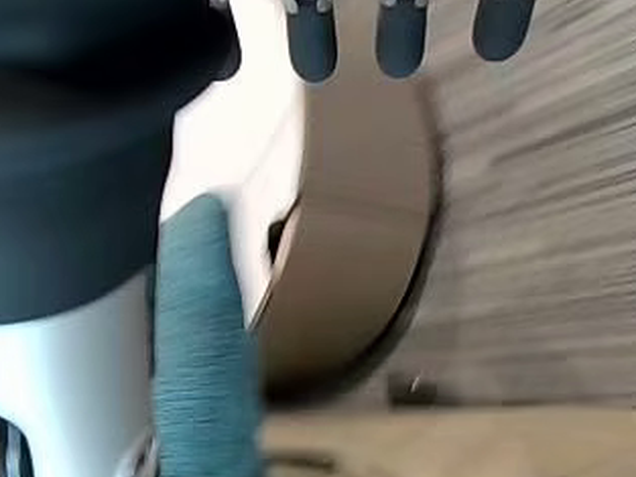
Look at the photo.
Checking the point at (307, 3) against the point at (47, 459), the farther from the camera turns out to be the point at (307, 3).
In camera coordinates, the point at (443, 191) has a depth of 82.0 cm.
The camera depth at the point at (165, 378) is 24.1 cm.
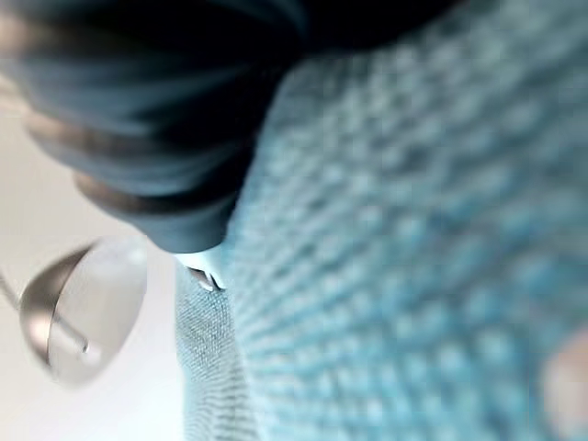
Checking the point at (213, 213) against the point at (166, 118), the farther from the camera turns out to be the point at (213, 213).
In camera coordinates, the point at (308, 359) has a depth of 6.1 cm.
The camera depth at the point at (304, 170) is 6.2 cm.
